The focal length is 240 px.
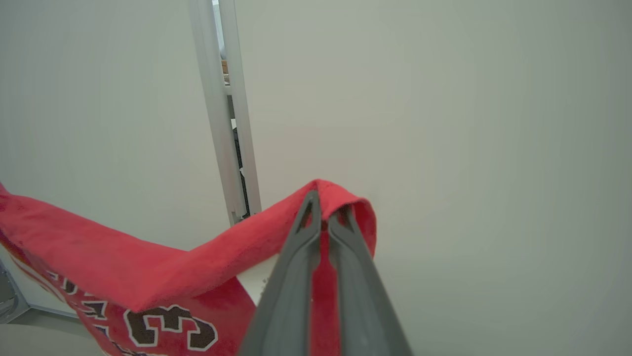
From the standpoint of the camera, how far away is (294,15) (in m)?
0.41

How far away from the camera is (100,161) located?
0.55 m

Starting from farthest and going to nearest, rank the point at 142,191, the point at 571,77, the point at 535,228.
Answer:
the point at 142,191
the point at 535,228
the point at 571,77

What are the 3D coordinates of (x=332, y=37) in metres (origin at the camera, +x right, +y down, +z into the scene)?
(0.028, -0.235, 0.408)

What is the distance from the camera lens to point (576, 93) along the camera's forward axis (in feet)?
1.24

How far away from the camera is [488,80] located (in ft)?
1.29

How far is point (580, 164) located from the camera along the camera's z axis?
1.335ft

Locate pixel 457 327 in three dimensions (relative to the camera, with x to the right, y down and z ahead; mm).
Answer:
(321, 339, 535)

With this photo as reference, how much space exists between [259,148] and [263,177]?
61mm

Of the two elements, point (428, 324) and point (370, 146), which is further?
point (428, 324)

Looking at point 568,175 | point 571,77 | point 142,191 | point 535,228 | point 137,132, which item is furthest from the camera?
point 142,191

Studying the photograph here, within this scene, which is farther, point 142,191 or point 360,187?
point 142,191

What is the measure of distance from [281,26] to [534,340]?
844 mm

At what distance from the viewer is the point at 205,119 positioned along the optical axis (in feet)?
1.58

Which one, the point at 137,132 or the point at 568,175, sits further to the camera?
the point at 137,132

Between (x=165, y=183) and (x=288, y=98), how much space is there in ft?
1.11

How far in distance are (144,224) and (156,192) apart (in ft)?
0.33

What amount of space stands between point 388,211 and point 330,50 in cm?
31.5

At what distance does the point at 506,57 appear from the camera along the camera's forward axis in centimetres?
38.0

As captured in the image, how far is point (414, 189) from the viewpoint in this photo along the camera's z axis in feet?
1.51

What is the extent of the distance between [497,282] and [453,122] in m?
0.35

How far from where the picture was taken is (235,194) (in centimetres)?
52.1

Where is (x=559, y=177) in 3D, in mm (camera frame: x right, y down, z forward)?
(435, 2, 418)
